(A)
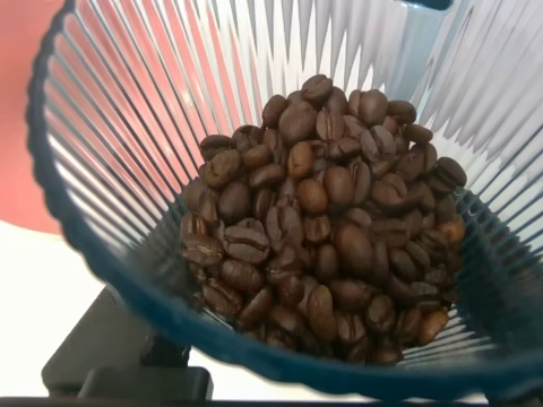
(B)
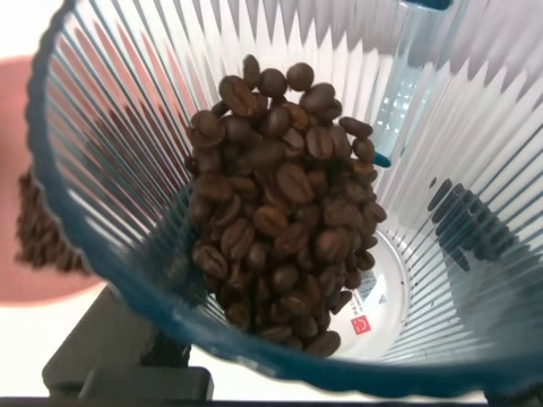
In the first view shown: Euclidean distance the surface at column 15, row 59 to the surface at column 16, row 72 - 0.8 centimeters
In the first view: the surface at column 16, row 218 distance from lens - 17.9 centimeters
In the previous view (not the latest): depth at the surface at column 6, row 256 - 23.1 centimeters
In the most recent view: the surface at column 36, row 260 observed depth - 23.3 centimeters
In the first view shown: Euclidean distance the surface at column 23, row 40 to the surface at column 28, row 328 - 16.8 centimeters
